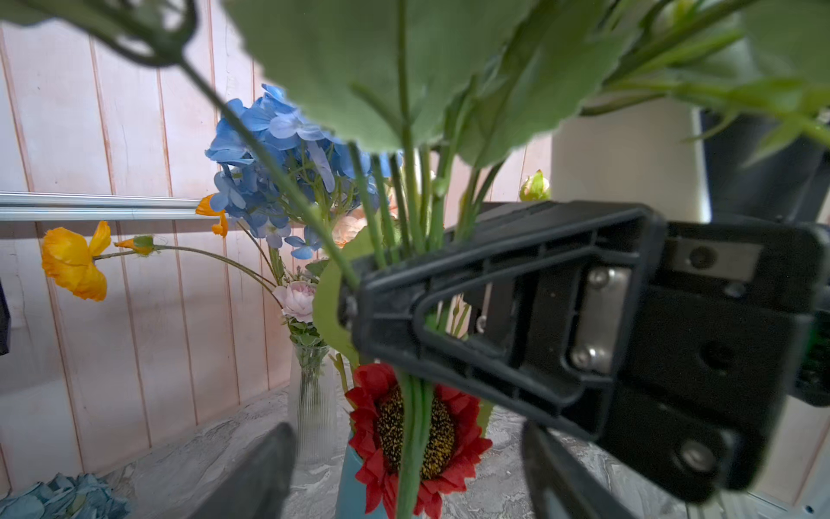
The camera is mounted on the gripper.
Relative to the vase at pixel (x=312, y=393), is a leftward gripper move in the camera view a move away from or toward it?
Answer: toward
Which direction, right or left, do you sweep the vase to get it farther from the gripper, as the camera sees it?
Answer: left
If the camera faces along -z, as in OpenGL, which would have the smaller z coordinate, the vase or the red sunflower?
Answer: the vase
